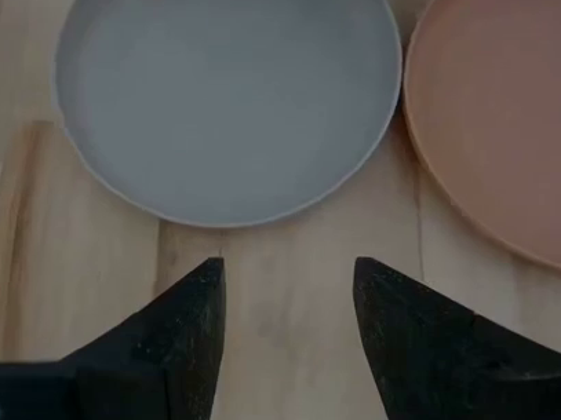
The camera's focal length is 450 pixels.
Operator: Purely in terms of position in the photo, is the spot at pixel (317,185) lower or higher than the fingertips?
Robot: higher
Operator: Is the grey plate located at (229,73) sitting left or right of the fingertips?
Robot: left
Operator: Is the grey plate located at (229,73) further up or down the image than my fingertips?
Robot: up
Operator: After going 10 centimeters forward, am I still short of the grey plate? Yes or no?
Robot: yes
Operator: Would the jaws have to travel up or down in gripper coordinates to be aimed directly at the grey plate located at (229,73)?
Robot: up
